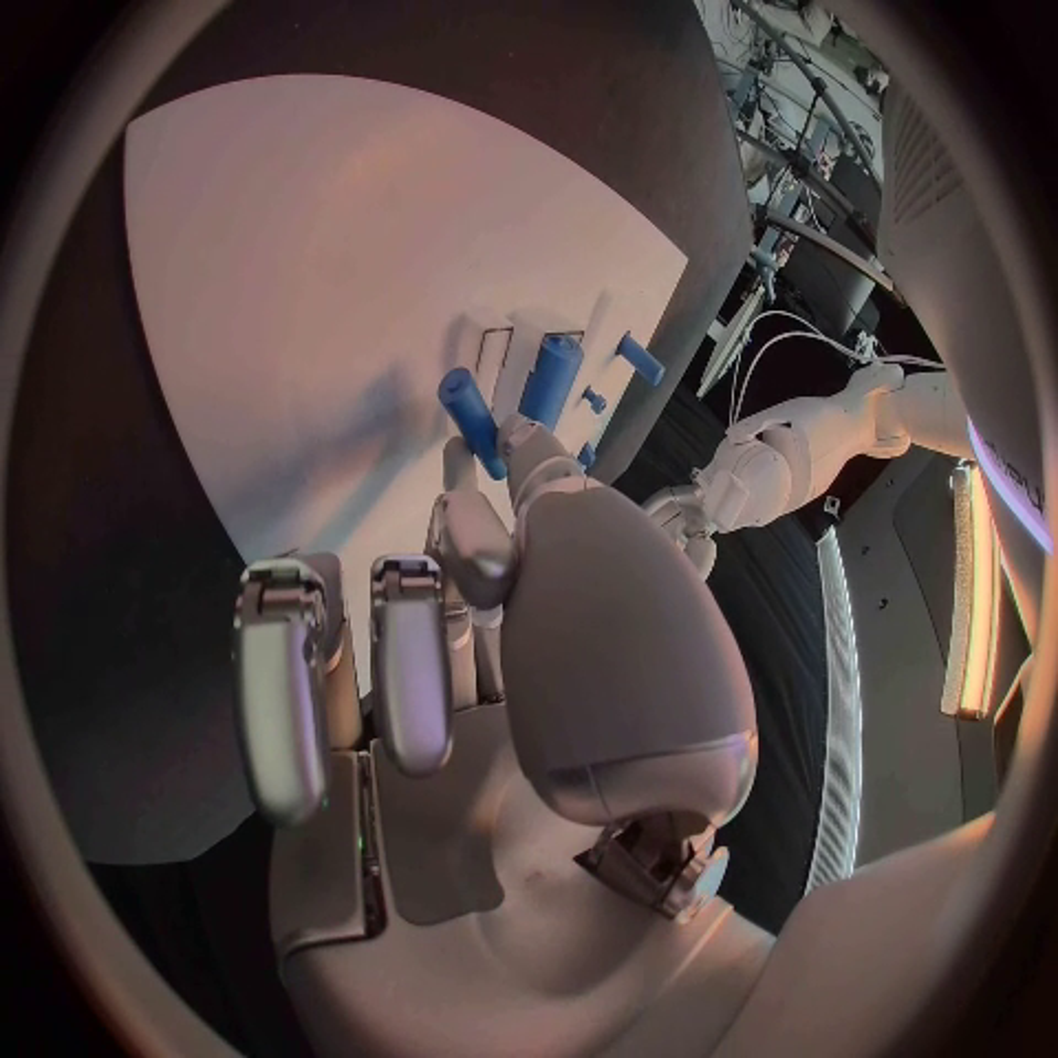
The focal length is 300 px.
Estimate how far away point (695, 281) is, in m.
0.30
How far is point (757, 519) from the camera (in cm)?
29.6
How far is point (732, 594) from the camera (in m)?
1.17
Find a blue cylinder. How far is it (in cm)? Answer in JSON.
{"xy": [560, 358], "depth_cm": 14.2}
